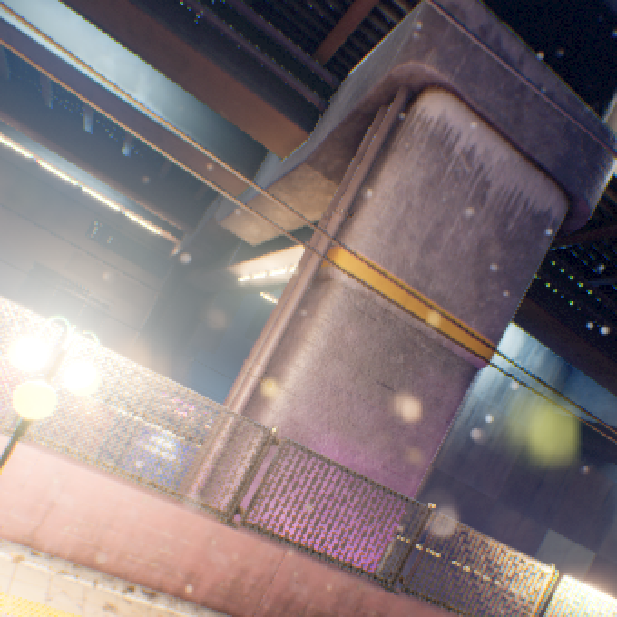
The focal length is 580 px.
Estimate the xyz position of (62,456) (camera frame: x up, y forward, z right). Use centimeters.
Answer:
(-162, 615, -262)

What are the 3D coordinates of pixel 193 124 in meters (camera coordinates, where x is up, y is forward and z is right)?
(5.04, 17.64, -3.22)

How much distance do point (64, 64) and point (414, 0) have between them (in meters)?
10.6

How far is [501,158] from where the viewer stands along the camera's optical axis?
962cm

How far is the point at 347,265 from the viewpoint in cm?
886

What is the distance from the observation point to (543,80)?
9767 millimetres

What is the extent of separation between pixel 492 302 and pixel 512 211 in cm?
149

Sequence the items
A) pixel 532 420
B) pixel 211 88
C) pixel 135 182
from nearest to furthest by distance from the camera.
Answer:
1. pixel 211 88
2. pixel 532 420
3. pixel 135 182

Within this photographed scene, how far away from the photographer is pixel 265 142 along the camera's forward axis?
1456 cm

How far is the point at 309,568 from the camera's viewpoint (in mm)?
6876

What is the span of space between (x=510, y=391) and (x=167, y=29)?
52.7 feet

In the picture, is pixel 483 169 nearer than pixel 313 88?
Yes

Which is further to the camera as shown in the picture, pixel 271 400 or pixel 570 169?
pixel 570 169

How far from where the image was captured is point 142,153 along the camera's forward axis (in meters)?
27.3

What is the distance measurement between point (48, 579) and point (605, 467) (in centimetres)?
2319

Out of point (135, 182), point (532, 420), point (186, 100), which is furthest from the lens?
point (135, 182)

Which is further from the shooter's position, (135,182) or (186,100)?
(135,182)

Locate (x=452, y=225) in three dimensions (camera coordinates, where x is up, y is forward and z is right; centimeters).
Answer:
(122, 935, 228)

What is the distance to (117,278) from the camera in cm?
4827

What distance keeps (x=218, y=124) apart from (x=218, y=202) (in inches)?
296

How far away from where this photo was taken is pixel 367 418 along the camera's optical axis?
8.94 m

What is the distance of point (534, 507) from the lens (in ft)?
71.2

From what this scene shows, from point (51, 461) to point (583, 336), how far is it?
14.0 meters
